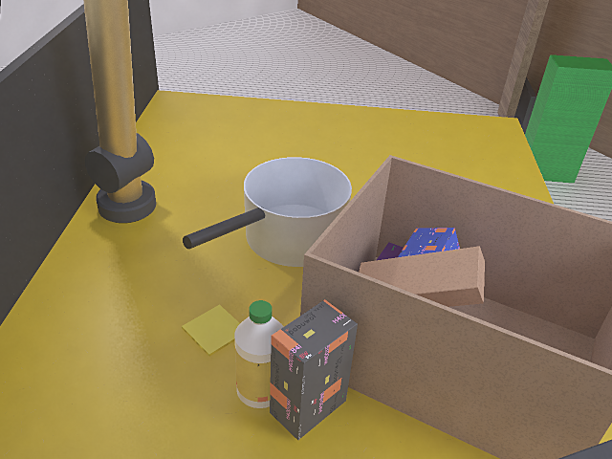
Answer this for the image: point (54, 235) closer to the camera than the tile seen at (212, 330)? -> Nope
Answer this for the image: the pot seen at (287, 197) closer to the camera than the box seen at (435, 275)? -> Nope
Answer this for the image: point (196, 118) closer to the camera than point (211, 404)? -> Nope
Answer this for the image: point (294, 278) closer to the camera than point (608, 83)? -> Yep
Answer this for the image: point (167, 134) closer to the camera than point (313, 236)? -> Nope
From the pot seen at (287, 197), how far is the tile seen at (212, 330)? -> Around 374 millimeters.
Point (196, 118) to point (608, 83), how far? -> ~1805 millimeters
